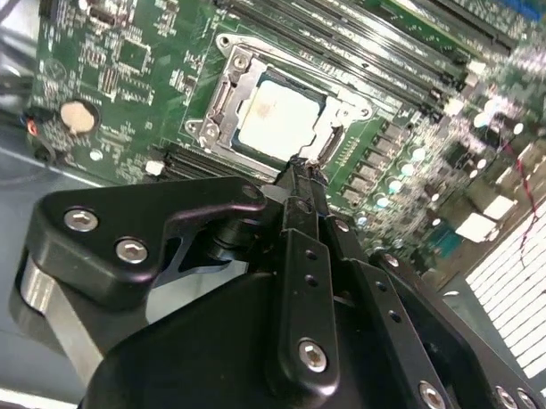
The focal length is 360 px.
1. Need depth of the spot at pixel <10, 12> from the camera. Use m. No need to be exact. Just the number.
0.20
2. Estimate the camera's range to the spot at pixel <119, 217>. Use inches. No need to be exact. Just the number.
3
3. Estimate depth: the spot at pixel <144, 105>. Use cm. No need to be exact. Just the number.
22
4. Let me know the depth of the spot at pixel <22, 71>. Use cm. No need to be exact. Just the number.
22
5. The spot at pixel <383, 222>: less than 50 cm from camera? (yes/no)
Yes
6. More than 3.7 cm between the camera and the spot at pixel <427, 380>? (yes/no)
Yes
